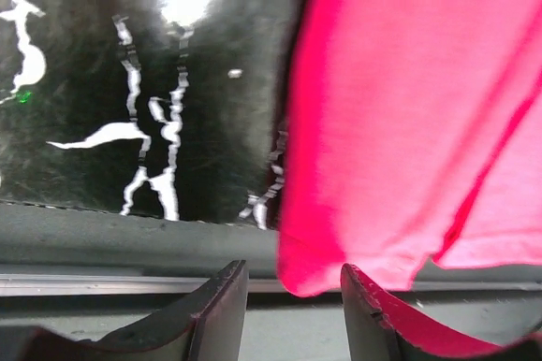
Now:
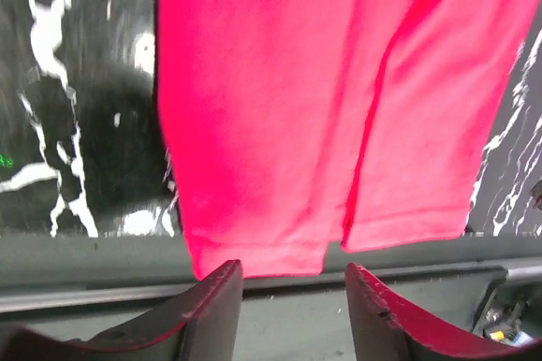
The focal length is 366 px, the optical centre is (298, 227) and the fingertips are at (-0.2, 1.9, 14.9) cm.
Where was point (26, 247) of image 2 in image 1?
[83, 223]
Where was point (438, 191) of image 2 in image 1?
out of view
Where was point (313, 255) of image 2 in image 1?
[405, 269]
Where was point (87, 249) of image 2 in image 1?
[153, 229]
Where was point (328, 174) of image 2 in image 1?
[453, 179]
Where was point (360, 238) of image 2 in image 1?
[459, 254]
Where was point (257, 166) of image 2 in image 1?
[383, 161]
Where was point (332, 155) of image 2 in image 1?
[465, 158]
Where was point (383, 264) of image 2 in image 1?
[454, 278]
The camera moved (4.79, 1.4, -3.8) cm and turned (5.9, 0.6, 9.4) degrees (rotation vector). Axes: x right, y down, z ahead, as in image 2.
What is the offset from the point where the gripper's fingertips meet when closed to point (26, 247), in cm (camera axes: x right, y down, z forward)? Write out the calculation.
Match in image 1: (83, 223)
Lens distortion: small
With the camera's turn undone = (83, 223) rotated by (-5.9, -0.6, -9.4) degrees = (81, 297)
Disparity in x = 81 - 26 = 55 px
Pixels from centre = 81 - 298 = -217 px
Depth = (focal length × move right - pixels from centre × move ahead) / disparity = (366 × 4.79 - (-217) × (-3.8)) / 55 = (1753.14 - 824.6) / 55 = 928.54 / 55 = 16.9 cm
Right of the camera = (x - centre x) × depth / focal length = (26 - 298) × 16.9 / 366 = -12.6 cm
Down from the camera = (y - centre y) × depth / focal length = (247 - 227) × 16.9 / 366 = 0.9 cm
Offset = (right, down, depth) - fingertips = (-12.6, 0.9, 16.9) - (-0.2, 1.9, 14.9) = (-12.4, -1.0, 2.0) cm
Is that point where the fingertips would close? no
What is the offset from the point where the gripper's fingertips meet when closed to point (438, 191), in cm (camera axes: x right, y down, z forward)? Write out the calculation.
Match in image 1: out of view, so can't triangulate
Depth ≈ 25.6 cm
Right of the camera = (x - centre x) × depth / focal length = (438 - 298) × 25.6 / 366 = 9.8 cm
Down from the camera = (y - centre y) × depth / focal length = (191 - 227) × 25.6 / 366 = -2.5 cm
Offset = (right, down, depth) - fingertips = (9.8, -2.5, 25.6) - (-0.2, 1.9, 14.9) = (10.0, -4.4, 10.7) cm
Is that point where the fingertips would close? no
